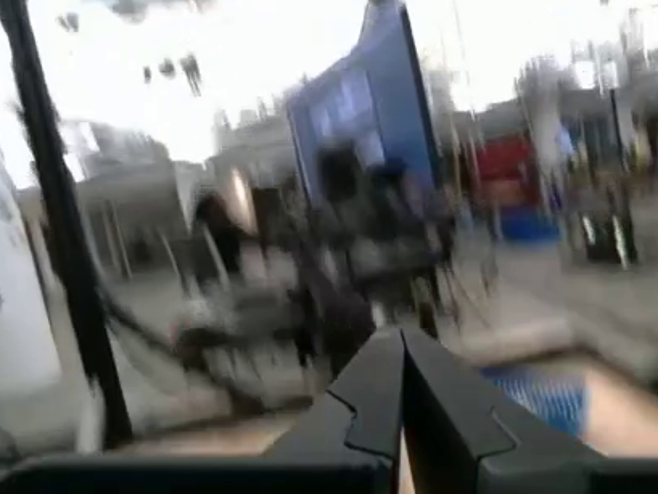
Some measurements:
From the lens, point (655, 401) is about 0.61 meters away.
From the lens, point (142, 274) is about 5.19 meters away.
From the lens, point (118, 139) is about 4.89 meters away.
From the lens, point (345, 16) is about 4.36 meters away.
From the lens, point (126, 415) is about 0.78 meters away.
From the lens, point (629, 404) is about 0.61 meters away.
